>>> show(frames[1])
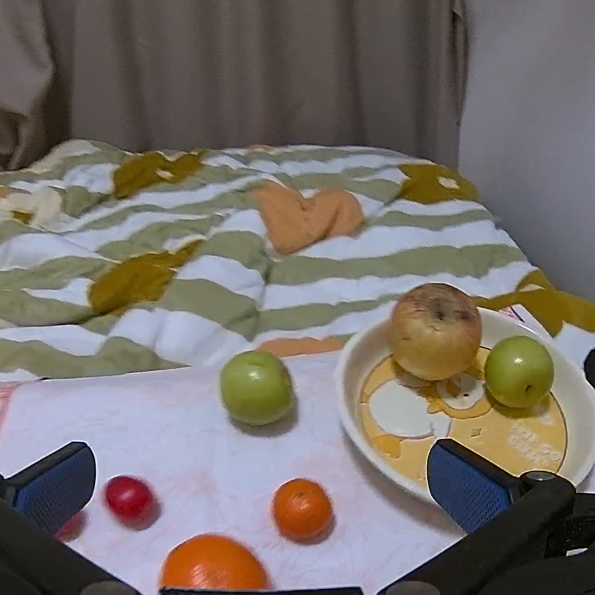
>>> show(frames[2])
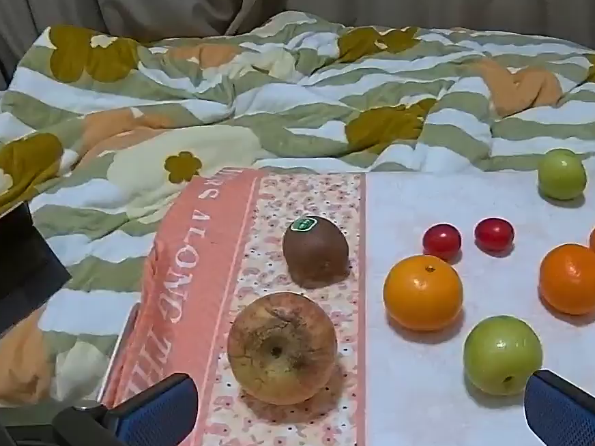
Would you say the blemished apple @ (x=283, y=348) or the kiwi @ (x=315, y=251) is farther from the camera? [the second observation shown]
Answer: the kiwi
